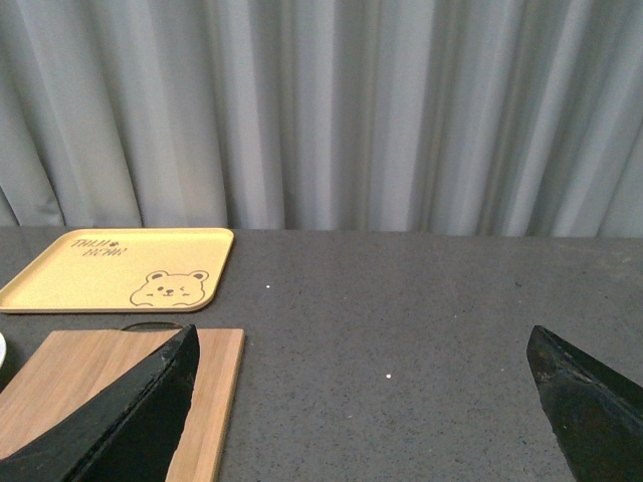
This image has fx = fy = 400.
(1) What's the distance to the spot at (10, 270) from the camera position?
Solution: 62.6 centimetres from the camera.
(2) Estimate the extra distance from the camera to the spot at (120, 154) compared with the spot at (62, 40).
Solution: I'd say 11.1 centimetres.
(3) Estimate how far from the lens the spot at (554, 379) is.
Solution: The camera is 8.9 centimetres from the spot at (554, 379).
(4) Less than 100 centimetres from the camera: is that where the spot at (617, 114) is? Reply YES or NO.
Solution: YES
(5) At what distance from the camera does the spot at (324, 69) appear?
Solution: It's roughly 62.1 centimetres from the lens.
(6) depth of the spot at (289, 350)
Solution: Its depth is about 47.3 centimetres.
